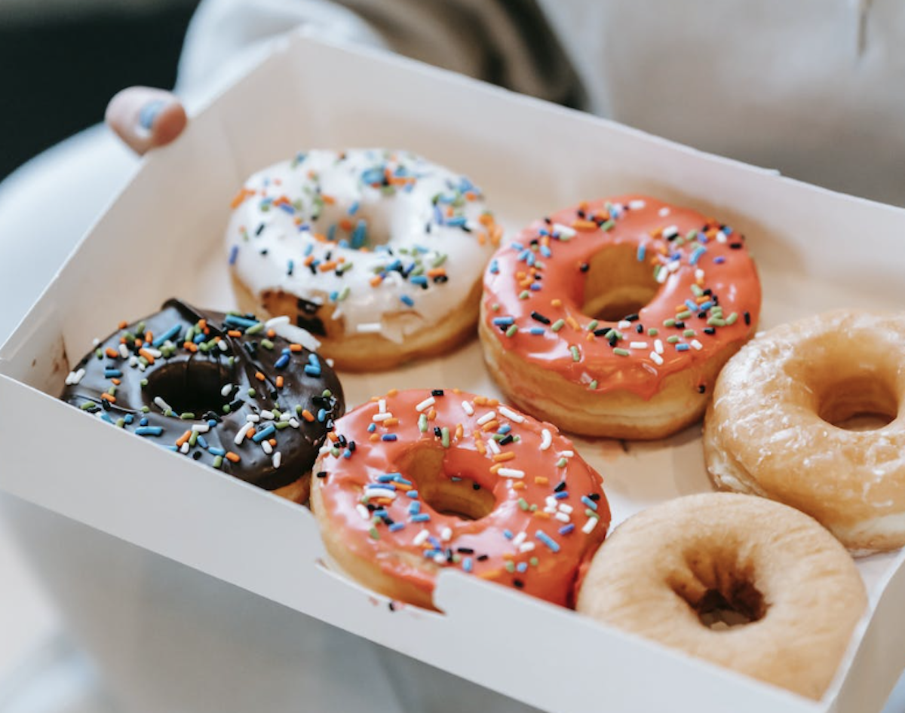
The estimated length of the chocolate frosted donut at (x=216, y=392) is 8 cm.
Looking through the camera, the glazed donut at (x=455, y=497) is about 57 cm away.
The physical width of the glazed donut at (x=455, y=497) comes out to 9 cm.
